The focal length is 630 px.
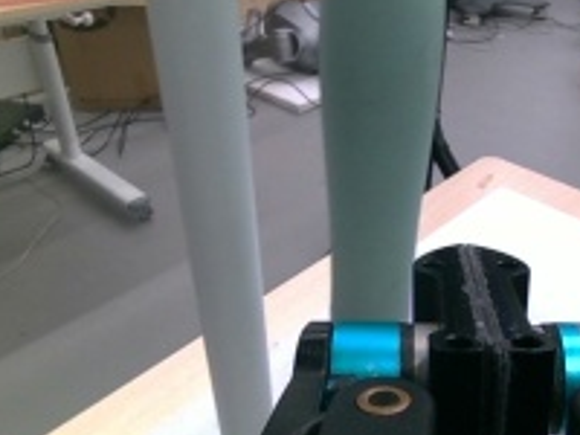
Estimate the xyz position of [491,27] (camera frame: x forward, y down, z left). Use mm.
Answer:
(3321, -1024, -1083)

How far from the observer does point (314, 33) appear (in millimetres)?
2586

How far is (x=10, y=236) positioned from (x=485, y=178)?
141.3 centimetres

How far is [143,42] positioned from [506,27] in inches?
77.85

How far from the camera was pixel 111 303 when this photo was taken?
1.581 meters

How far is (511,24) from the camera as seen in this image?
336.0 cm

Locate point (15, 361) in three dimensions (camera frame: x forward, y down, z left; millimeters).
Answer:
(1433, 309, 573)

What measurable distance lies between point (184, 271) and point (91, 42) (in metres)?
1.076

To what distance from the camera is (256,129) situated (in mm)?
2348

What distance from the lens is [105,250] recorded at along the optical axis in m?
1.762

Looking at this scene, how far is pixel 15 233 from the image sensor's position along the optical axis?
1.834 meters

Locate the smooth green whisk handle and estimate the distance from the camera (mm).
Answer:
(378,126), 127 mm

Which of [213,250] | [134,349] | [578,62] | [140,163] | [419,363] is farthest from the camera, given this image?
[578,62]

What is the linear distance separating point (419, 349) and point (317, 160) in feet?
6.775

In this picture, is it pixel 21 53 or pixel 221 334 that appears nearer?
pixel 221 334

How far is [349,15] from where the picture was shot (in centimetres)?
11.8

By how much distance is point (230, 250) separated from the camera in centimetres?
17.0

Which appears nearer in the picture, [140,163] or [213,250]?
[213,250]

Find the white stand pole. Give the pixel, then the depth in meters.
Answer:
[210, 184], 0.158 meters
